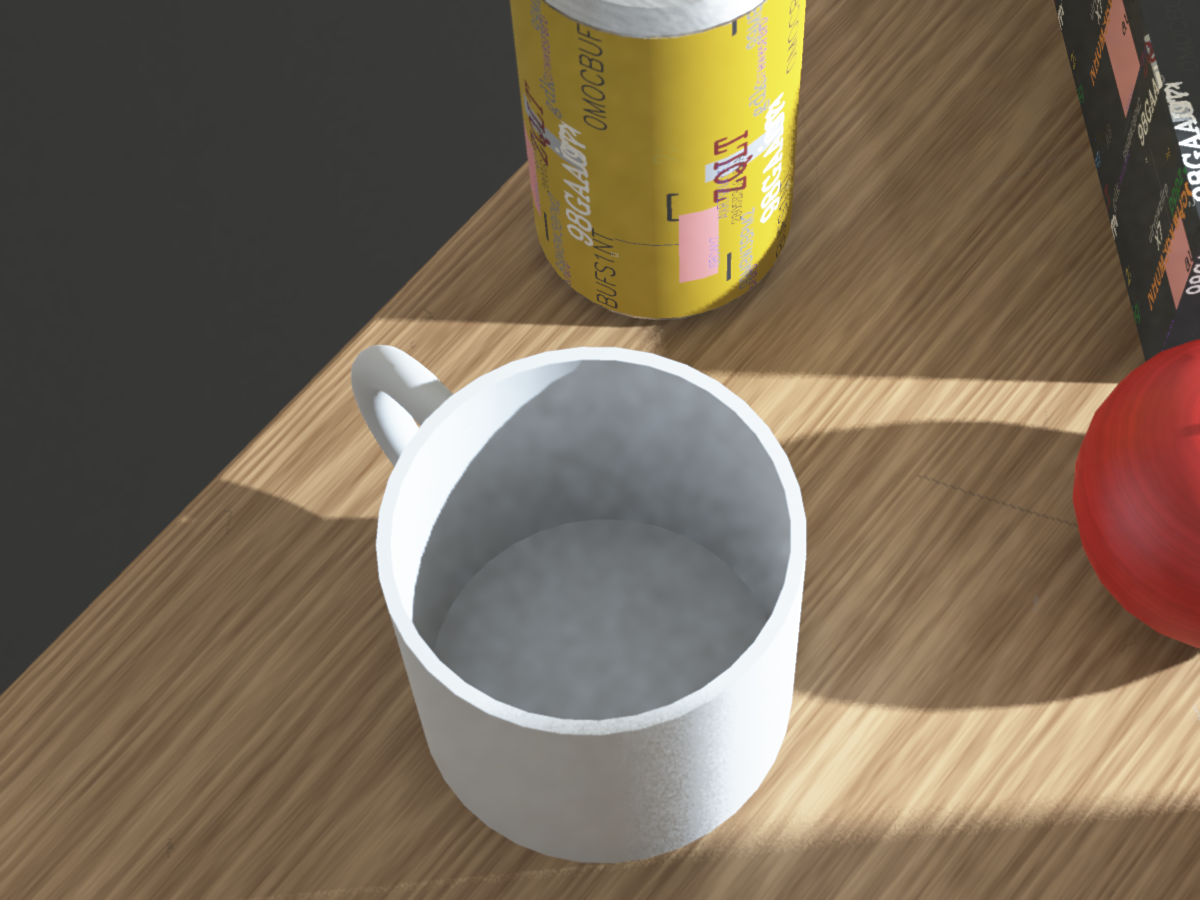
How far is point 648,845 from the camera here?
50.9 centimetres

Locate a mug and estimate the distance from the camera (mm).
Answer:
[589,591], 544 mm

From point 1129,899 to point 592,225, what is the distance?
0.197m

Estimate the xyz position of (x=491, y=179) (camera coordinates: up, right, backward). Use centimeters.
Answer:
(16.8, -6.7, -143.1)

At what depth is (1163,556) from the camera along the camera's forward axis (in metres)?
0.493

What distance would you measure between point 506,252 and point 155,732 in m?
0.153

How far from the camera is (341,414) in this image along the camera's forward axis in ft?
1.881

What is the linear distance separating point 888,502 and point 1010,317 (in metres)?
0.061

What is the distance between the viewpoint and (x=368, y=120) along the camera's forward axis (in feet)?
4.775

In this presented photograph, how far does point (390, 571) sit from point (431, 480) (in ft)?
0.110

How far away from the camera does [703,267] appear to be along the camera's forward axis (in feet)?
1.833

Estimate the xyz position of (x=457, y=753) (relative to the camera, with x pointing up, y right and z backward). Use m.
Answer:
(-0.064, -0.030, -0.489)

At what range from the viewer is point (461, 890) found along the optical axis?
0.515 meters

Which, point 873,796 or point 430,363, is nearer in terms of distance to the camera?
point 873,796

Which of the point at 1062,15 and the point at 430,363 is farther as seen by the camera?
the point at 1062,15

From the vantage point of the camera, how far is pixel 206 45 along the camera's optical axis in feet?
4.882

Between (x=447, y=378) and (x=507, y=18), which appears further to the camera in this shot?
(x=507, y=18)

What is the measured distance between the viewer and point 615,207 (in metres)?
0.537
